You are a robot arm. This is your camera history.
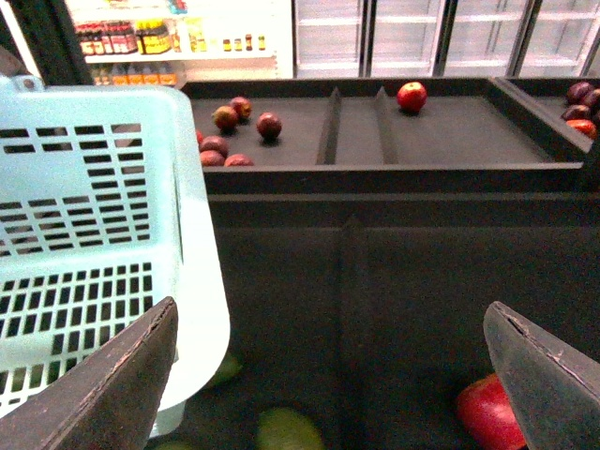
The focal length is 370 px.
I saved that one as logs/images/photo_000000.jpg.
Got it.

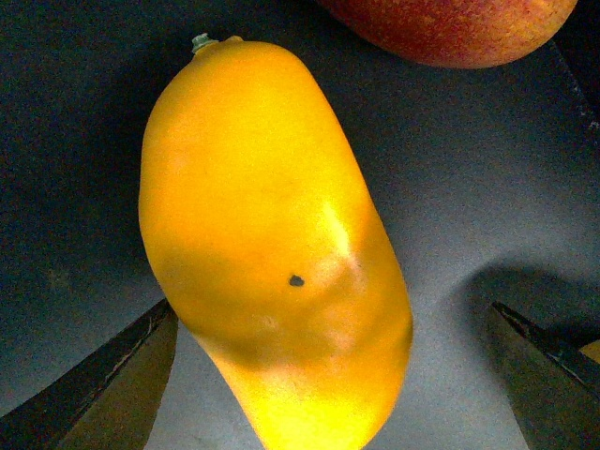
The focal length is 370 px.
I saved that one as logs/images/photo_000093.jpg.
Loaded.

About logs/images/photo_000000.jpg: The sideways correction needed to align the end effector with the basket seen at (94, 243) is 24.2 cm left.
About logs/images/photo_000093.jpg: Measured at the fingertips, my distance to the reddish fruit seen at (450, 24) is 7.8 cm.
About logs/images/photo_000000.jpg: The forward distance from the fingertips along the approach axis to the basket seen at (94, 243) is 28.0 cm.
